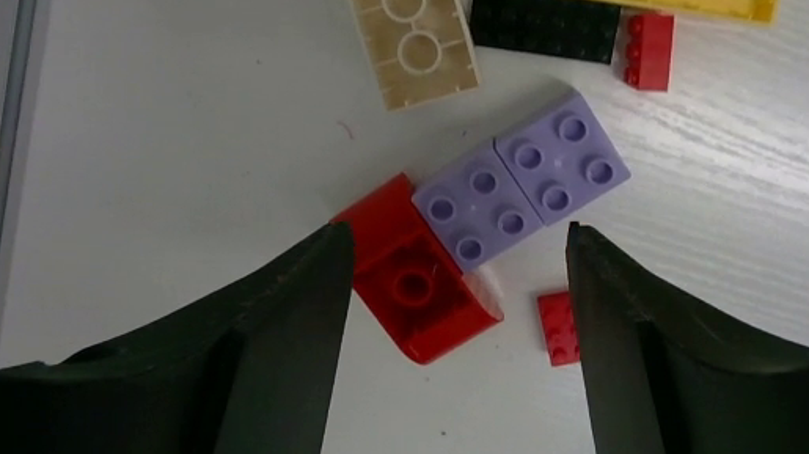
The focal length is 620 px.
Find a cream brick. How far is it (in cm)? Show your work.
Location: (409, 21)
Endpoints: (362, 36), (460, 7)
Size in the image = sqrt((460 - 362)**2 + (36 - 7)**2) = 102 px
True size ~ 3.1 cm
Distance = focal length * true size / size in the image = 620 * 3.1 / 102 = 18.8 cm
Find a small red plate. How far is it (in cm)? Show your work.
Location: (558, 327)
Endpoints: (551, 292), (565, 364)
Size in the image = sqrt((565 - 551)**2 + (364 - 292)**2) = 73 px
True size ~ 2.6 cm
Distance = focal length * true size / size in the image = 620 * 2.6 / 73 = 22.1 cm
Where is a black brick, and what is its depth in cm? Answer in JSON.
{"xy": [545, 22], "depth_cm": 19.7}
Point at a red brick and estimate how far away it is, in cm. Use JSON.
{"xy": [417, 277], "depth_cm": 20.2}
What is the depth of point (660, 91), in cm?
20.5
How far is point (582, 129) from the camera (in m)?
0.19
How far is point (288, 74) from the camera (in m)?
0.21
